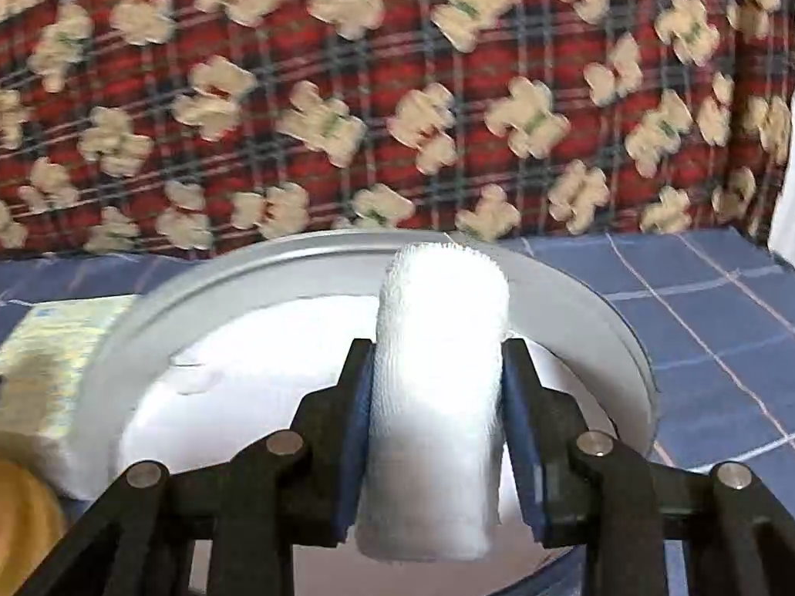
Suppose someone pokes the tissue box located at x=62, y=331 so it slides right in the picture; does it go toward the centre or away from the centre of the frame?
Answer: Toward the centre.
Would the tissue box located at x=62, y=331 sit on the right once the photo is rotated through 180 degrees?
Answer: Yes.
